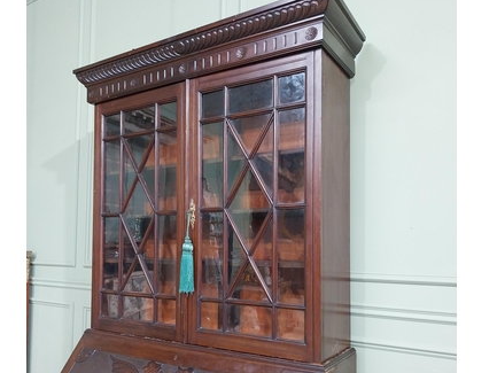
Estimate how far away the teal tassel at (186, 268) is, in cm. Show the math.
Edges: (189, 236), (186, 294)
Real size ≈ 18.4 cm
Size in the image = √((189 − 186)² + (294 − 236)²) = 58 px
Focal length ≈ 400 px
Depth = focal length × real size ÷ size in the image = 400 × 18.4 ÷ 58 = 126.9 cm
